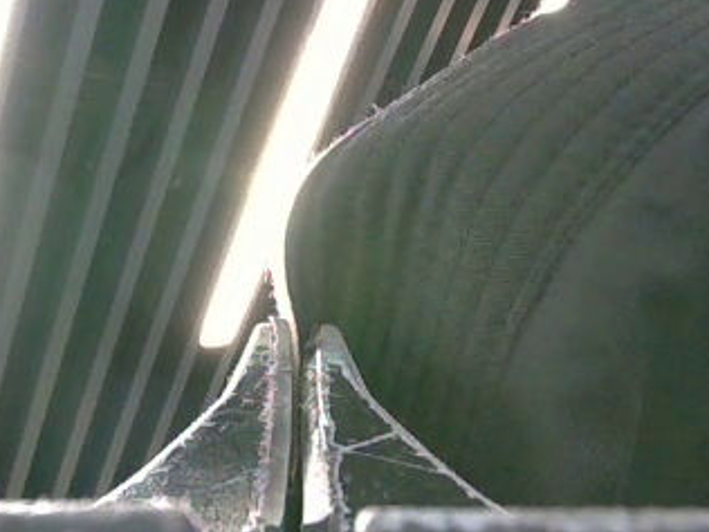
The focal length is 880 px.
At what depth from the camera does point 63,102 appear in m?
1.65

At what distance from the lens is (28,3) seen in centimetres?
156.5

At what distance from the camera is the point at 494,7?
8.230 feet

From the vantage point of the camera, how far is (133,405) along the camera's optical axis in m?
2.32

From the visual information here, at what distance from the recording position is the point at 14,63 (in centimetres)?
156.8

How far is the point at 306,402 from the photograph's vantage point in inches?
4.25

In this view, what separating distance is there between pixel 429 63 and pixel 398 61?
0.448 ft

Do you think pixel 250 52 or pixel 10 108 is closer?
pixel 10 108

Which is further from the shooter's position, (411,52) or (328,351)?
(411,52)

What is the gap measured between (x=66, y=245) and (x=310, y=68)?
70.0cm

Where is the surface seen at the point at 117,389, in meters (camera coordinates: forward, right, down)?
(2.312, -0.632, 0.328)

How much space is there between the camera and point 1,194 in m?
1.74

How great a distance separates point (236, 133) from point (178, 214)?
242 mm

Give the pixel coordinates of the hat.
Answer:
[671, 225]

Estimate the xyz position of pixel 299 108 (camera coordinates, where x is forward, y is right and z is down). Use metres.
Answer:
(2.119, -0.135, -0.381)

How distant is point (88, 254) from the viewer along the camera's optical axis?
1.92m
